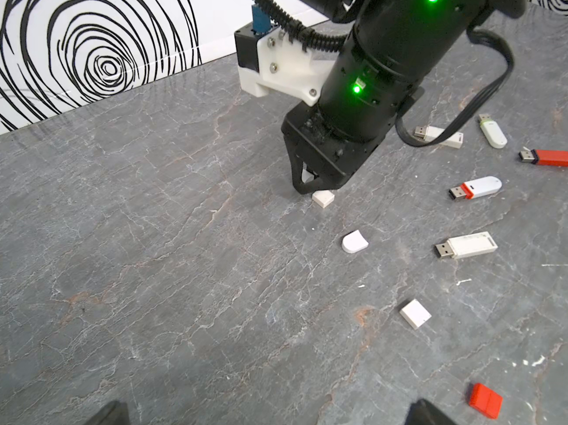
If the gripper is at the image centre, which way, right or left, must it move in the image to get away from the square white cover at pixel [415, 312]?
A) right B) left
B) left
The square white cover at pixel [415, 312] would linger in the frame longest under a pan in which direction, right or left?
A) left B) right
B) right
